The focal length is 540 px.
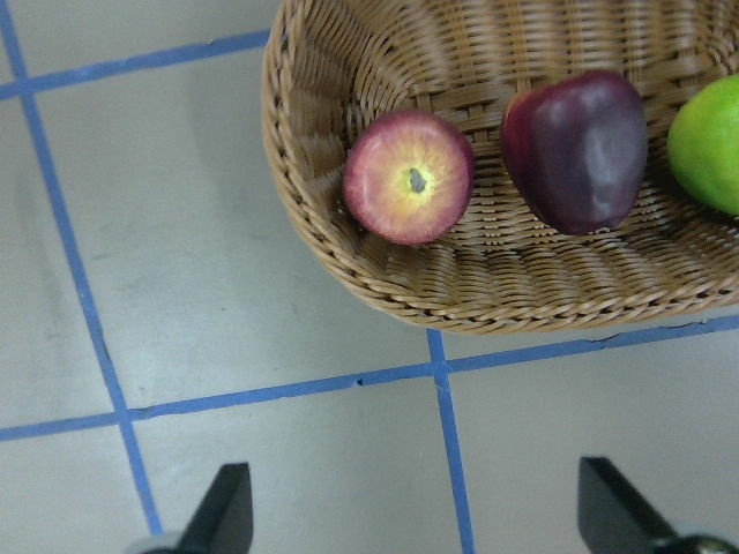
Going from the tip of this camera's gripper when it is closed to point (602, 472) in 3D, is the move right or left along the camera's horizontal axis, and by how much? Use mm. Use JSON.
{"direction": "right", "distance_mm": 45}

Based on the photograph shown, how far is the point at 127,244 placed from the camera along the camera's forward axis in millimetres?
369

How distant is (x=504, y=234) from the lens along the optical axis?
35.4 centimetres

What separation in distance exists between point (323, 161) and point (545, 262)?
5.98 inches

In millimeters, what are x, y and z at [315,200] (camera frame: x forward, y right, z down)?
(298, -31, -44)

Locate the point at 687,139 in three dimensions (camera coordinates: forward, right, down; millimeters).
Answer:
(302, 179, -79)

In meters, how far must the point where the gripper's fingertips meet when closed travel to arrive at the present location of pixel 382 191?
0.161

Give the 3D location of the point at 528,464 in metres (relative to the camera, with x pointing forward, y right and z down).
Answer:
(0.399, 0.117, 0.138)

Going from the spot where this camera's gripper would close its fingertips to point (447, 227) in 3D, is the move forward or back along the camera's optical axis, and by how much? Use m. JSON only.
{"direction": "forward", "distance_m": 0.132}

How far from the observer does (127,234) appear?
36.7 centimetres

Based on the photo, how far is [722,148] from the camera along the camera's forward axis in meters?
0.283

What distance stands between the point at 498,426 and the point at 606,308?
13.5 cm

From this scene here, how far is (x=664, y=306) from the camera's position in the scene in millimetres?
295

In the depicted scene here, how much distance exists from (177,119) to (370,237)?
0.149 m

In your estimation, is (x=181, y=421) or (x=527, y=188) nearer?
(x=527, y=188)

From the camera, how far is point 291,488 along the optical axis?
40.9 cm

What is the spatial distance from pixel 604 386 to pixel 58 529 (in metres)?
0.435

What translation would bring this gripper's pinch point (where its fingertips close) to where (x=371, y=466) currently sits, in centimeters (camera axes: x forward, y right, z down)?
(24.3, -1.2, 8.4)

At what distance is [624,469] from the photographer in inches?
15.65

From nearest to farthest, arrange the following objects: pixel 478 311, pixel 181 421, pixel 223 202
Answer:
pixel 478 311
pixel 223 202
pixel 181 421

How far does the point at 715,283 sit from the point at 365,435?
9.72 inches

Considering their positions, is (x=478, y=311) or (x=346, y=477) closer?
(x=478, y=311)

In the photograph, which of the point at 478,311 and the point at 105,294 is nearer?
the point at 478,311

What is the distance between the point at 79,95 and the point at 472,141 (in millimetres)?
256

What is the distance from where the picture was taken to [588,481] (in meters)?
0.139

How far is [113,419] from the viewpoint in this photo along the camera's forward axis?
1.312 ft

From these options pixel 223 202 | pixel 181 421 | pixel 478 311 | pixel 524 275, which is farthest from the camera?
pixel 181 421
